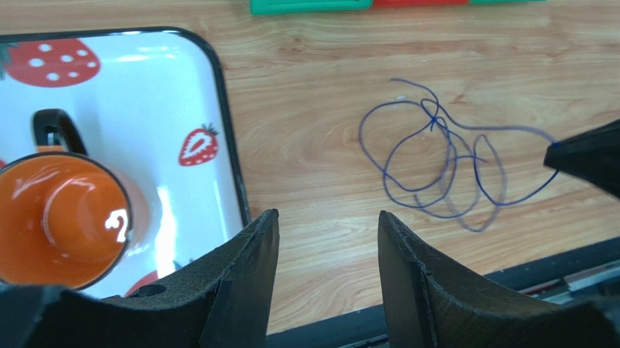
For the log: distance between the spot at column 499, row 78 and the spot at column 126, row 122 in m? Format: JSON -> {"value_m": 0.409}
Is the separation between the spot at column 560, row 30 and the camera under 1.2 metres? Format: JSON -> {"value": true}
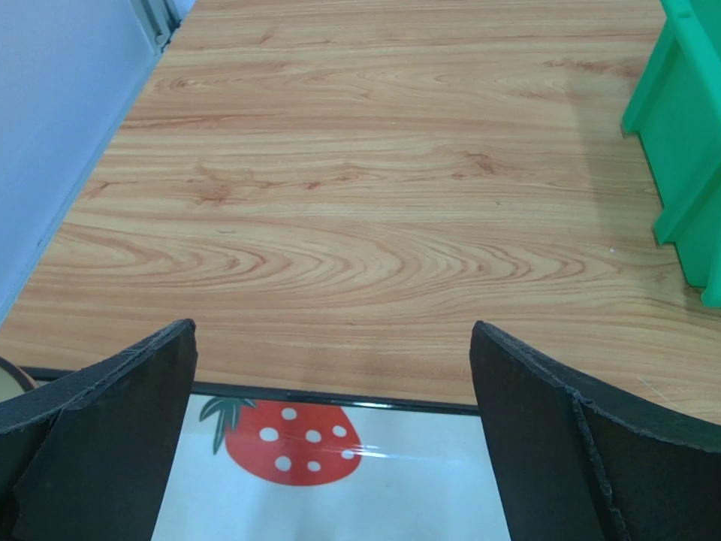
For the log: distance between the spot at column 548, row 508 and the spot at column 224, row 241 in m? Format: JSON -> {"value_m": 0.256}
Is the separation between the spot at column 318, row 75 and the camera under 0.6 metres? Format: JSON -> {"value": true}
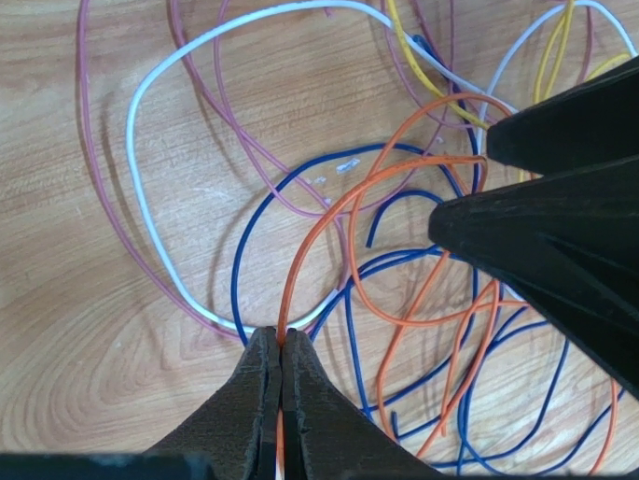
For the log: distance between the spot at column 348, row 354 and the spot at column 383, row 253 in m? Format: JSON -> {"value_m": 0.038}
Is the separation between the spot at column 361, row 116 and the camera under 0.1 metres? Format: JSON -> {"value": false}
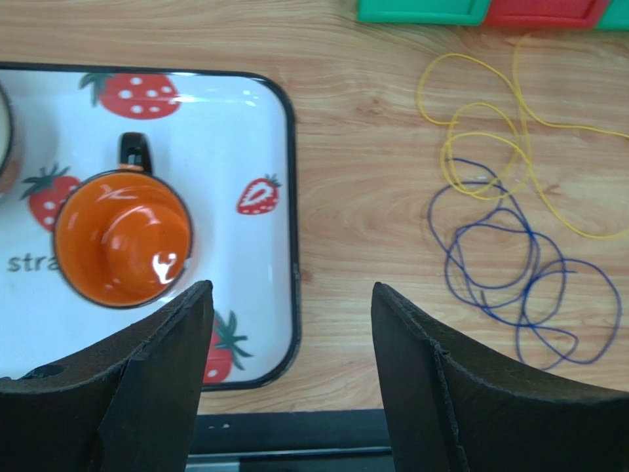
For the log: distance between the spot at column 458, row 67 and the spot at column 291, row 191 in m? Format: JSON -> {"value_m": 0.215}
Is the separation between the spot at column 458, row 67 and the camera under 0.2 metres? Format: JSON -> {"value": false}
